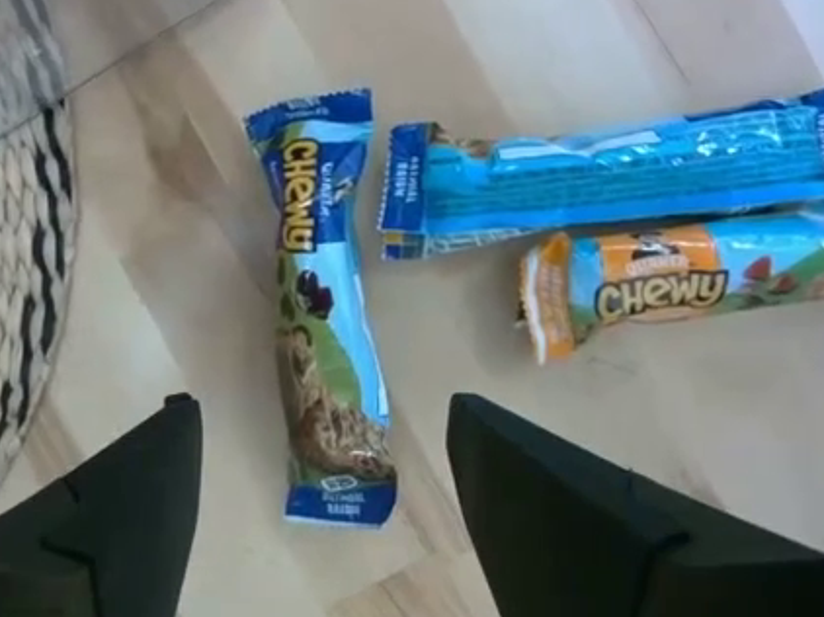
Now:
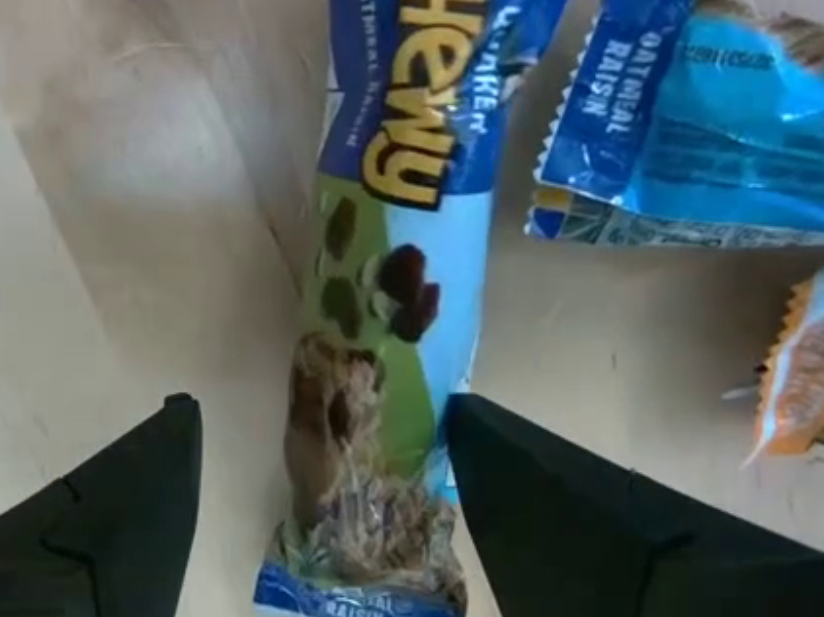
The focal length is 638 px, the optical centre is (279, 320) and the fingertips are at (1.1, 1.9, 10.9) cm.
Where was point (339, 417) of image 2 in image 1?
[296, 364]
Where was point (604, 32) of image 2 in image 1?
[395, 160]
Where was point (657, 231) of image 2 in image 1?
[445, 243]
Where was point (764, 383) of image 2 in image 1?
[526, 311]
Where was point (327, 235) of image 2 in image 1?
[277, 276]
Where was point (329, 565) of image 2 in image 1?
[312, 460]
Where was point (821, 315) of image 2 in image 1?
[535, 268]
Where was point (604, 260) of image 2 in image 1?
[435, 269]
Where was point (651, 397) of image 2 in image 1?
[484, 339]
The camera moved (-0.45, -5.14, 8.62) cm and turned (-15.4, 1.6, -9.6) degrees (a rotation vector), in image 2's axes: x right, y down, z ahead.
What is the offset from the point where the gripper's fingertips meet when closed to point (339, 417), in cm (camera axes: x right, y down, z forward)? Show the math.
In image 1: (296, 364)
Lens distortion: small
Corrected for the turn = (296, 364) rotated by (15.4, -1.6, 9.6) degrees = (285, 192)
Disparity in y = 192 − 417 = -225 px
Pixels from centre = 192 − 320 = -128 px
Depth = (focal length × move down − pixels from centre × move ahead) ÷ disparity = (638 × (-5.14) − (-128) × 8.62) ÷ (-225) = (-3279.32 − (-1103.36)) ÷ (-225) = -2175.96 ÷ (-225) = 9.7 cm
Right of the camera = (x − centre x) × depth ÷ focal length = (339 − 279) × 9.7 ÷ 638 = 0.9 cm
Down from the camera = (y − centre y) × depth ÷ focal length = (417 − 320) × 9.7 ÷ 638 = 1.5 cm
From the fingertips = (right, down, depth) − fingertips = (0.9, 1.5, 9.7) − (1.1, 1.9, 10.9) = (-0.2, -0.4, -1.2) cm
Is that point where the fingertips would close? yes
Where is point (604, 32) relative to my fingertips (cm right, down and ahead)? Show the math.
In image 1: (395, 160)
Lens distortion: small
Corrected for the turn = (395, 160) rotated by (15.4, -1.6, 9.6) degrees = (431, -15)
Disparity in x = 431 − 604 = -173 px
Pixels from centre = 431 − 279 = 152 px
Depth = (focal length × move right − pixels from centre × move ahead) ÷ disparity = (638 × (-0.45) − 152 × 8.62) ÷ (-173) = (-287.1 − 1310.24) ÷ (-173) = -1597.34 ÷ (-173) = 9.2 cm
Right of the camera = (x − centre x) × depth ÷ focal length = (604 − 279) × 9.2 ÷ 638 = 4.7 cm
Down from the camera = (y − centre y) × depth ÷ focal length = (32 − 320) × 9.2 ÷ 638 = -4.2 cm
From the fingertips = (right, down, depth) − fingertips = (4.7, -4.2, 9.2) − (1.1, 1.9, 10.9) = (3.6, -6.1, -1.7) cm
Is that point where the fingertips would close? no
